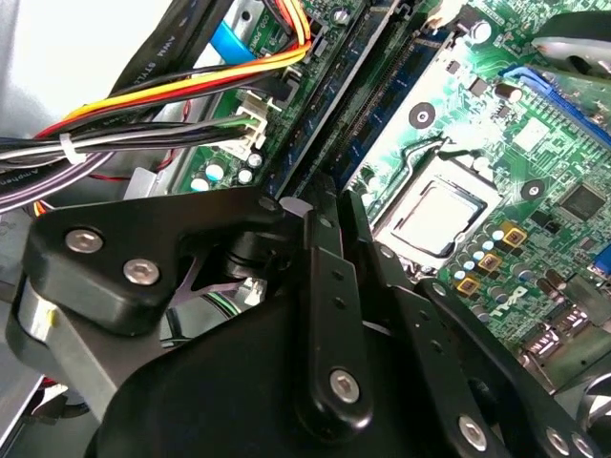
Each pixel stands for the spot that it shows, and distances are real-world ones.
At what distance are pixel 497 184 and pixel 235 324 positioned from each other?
161 mm

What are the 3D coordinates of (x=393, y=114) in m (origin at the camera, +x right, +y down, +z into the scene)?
(0.036, -0.045, 0.152)

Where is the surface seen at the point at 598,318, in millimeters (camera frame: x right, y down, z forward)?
(162, 51, 207)

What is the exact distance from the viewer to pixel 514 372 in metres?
0.097

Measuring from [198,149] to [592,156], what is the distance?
0.621 feet

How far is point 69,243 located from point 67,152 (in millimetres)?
50

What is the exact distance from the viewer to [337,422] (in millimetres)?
60

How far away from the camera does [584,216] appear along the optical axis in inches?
7.82

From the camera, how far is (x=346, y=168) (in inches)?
6.65

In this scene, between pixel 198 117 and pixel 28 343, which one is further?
pixel 198 117

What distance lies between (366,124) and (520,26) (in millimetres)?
72

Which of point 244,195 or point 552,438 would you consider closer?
point 552,438

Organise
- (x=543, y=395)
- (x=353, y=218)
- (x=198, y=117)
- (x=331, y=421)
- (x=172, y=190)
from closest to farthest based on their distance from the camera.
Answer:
1. (x=331, y=421)
2. (x=543, y=395)
3. (x=353, y=218)
4. (x=198, y=117)
5. (x=172, y=190)

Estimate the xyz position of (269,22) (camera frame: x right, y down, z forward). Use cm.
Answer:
(-1.4, -8.0, 14.7)

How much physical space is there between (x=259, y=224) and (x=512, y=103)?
5.21 inches

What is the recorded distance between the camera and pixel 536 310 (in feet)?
0.775

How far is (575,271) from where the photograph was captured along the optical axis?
221 millimetres

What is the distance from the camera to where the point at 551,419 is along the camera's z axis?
8.6 cm

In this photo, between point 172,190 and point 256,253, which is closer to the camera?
point 256,253

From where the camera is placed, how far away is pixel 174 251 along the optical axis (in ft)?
0.269

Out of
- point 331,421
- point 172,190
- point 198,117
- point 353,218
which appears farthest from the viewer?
point 172,190

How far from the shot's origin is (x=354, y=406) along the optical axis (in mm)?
63
